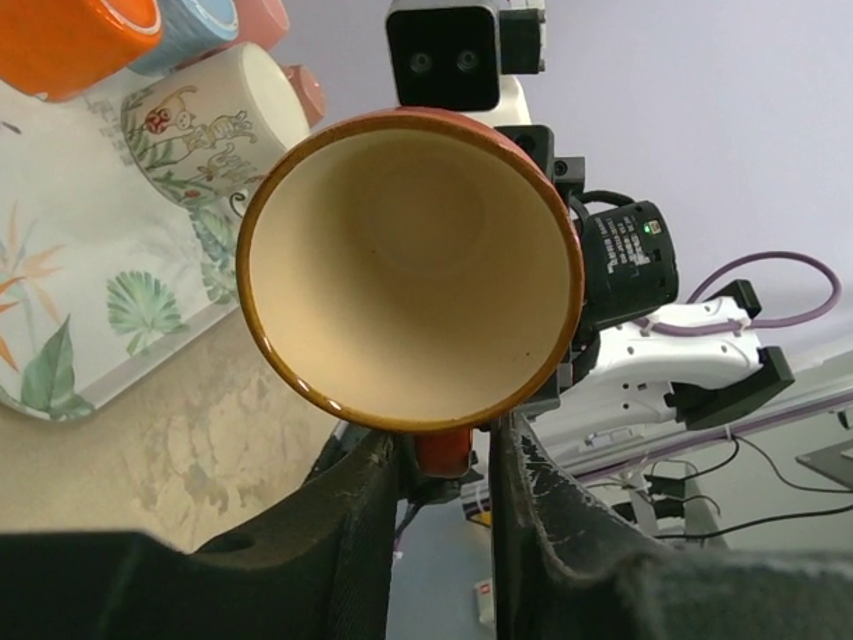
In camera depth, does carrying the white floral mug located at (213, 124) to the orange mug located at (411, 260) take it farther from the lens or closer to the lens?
closer
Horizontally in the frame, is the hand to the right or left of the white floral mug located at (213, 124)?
right
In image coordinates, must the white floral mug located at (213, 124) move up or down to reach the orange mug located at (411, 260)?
down
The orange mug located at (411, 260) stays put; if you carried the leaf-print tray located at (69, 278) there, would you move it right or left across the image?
right
